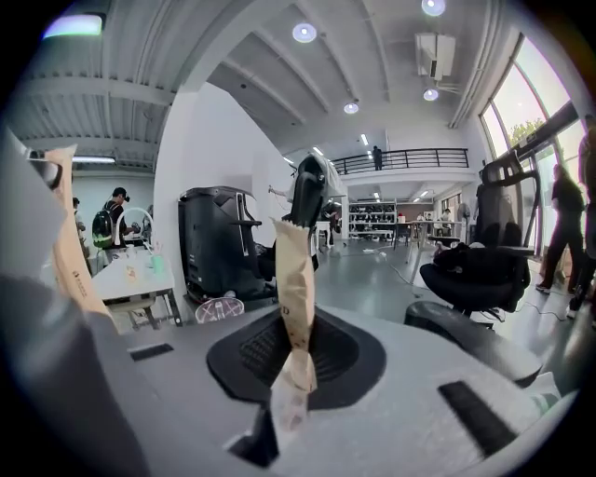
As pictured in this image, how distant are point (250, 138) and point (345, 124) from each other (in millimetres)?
4327

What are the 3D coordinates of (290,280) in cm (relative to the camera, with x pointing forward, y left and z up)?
(8.5, 0.6, -2.8)

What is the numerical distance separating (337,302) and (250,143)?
322.3cm

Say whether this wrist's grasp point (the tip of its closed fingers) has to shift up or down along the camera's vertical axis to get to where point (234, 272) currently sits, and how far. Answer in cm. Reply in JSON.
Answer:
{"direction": "down", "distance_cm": 27.3}

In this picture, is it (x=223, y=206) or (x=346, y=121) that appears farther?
(x=346, y=121)

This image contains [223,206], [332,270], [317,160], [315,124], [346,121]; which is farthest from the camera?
[315,124]

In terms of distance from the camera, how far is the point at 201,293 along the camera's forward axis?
1.090 metres

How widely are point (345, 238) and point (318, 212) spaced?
407.4 centimetres

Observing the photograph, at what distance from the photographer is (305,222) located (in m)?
0.925

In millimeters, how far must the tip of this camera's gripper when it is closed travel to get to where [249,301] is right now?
1258

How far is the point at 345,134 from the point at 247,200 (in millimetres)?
5885

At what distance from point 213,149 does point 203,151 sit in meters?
0.217

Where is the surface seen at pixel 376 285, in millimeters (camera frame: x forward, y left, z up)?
(1454, -897, -579)

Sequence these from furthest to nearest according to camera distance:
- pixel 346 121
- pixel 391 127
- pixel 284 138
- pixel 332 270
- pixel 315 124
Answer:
pixel 284 138 → pixel 315 124 → pixel 346 121 → pixel 391 127 → pixel 332 270

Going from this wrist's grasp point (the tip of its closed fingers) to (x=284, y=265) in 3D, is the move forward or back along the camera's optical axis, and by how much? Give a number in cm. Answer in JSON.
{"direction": "back", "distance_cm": 2.1}

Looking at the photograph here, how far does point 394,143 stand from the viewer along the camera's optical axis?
4.057 metres

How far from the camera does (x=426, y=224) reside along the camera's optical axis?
1.200m

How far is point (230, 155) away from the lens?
2148 mm

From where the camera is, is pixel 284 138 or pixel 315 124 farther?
pixel 284 138

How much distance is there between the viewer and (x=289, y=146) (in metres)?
6.166

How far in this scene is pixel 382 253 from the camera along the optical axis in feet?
9.277

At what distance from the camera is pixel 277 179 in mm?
3250

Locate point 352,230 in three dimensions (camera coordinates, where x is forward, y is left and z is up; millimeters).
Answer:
(5185, -2046, 192)

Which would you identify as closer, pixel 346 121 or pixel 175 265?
pixel 175 265

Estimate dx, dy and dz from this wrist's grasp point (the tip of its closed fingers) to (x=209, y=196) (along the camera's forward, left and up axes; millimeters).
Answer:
(892, 719, 372)

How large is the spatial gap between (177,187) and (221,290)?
105.9cm

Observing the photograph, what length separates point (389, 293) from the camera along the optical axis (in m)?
1.222
